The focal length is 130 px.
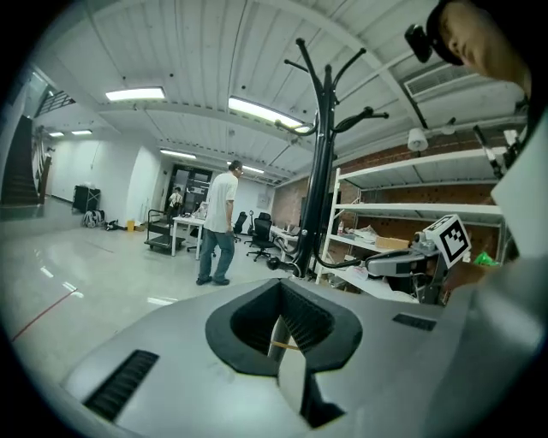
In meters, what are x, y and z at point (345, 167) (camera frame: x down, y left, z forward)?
(-1.043, -1.468, 2.399)

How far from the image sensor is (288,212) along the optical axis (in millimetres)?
4470

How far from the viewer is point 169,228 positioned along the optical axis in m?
2.046

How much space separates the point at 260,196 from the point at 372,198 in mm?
4416

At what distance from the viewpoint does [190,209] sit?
2.740 meters

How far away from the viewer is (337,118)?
1.681 m

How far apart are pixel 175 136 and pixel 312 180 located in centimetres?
451.9

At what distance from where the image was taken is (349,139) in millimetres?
2085

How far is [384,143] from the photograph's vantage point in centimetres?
152.4

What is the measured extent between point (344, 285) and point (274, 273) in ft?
4.507

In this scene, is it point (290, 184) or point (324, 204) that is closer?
point (324, 204)

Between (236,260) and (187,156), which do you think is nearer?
(236,260)

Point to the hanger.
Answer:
(287, 346)

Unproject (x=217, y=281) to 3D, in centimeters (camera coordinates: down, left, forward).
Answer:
(95.8, 85.5, 168.6)

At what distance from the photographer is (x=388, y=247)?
93.5cm

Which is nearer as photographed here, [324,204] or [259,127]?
[324,204]

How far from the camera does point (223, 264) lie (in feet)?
5.472

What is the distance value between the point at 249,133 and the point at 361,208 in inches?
108.80
